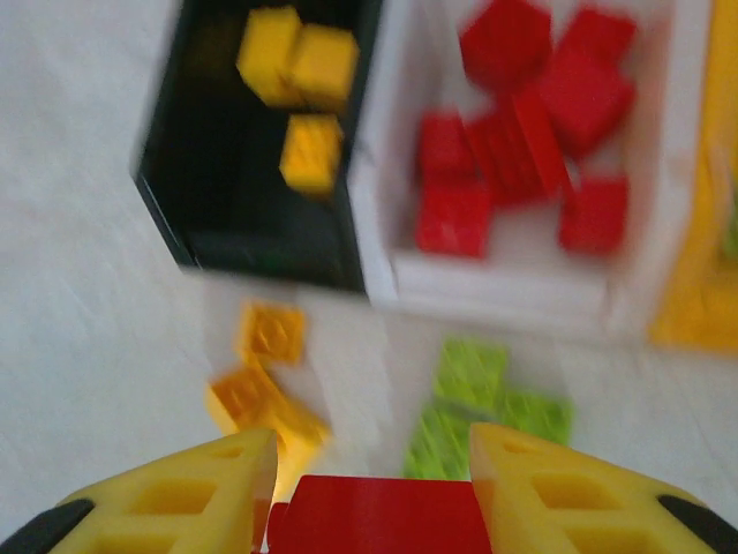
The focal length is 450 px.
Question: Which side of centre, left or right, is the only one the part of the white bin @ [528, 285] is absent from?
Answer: Left

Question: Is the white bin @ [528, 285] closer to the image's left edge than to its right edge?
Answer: No

